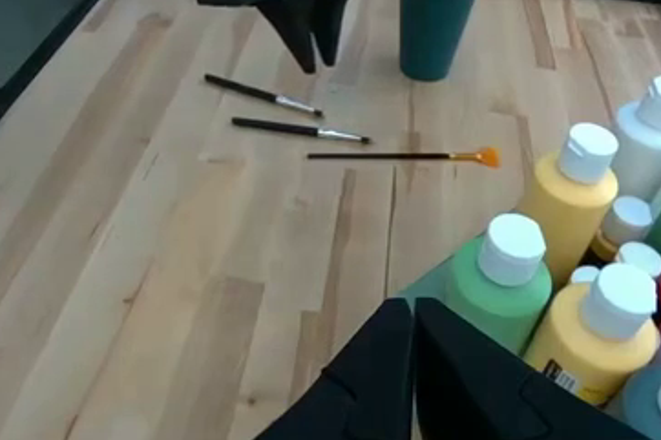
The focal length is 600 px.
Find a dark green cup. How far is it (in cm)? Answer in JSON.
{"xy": [433, 11], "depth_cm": 56.2}
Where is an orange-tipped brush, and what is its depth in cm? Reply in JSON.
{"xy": [486, 156], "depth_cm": 55.8}
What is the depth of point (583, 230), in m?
0.345
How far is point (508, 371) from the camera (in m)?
0.075
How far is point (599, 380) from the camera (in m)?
0.263
